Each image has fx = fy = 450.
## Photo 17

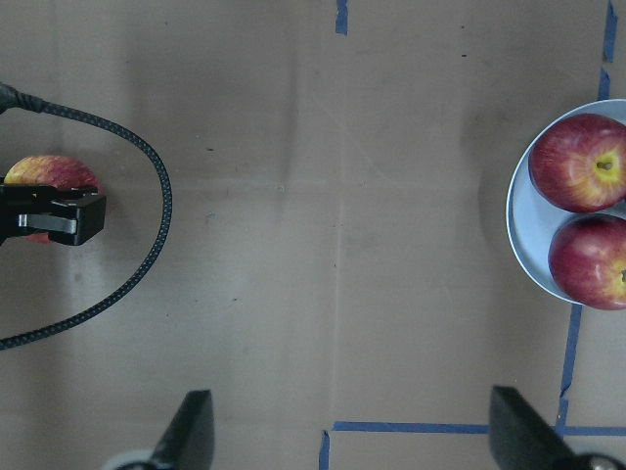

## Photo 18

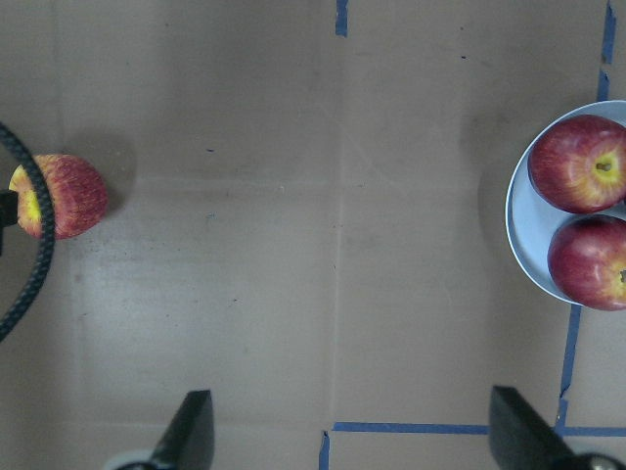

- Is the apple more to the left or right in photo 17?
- right
